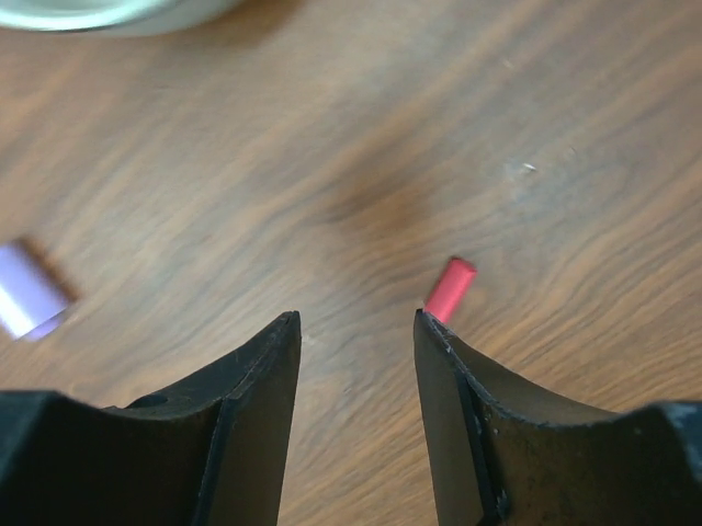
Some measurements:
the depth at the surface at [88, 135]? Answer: The surface at [88, 135] is at a depth of 186 millimeters.
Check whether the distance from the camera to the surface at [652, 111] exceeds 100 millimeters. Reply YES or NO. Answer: YES
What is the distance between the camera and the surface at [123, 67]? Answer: The camera sees the surface at [123, 67] at a depth of 175 millimeters.
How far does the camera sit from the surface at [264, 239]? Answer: In camera coordinates, the surface at [264, 239] has a depth of 198 millimeters.
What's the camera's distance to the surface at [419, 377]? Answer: The distance between the lens and the surface at [419, 377] is 132 millimeters.
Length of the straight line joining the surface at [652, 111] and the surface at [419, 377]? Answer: Straight-line distance, the surface at [652, 111] to the surface at [419, 377]: 143 millimeters.
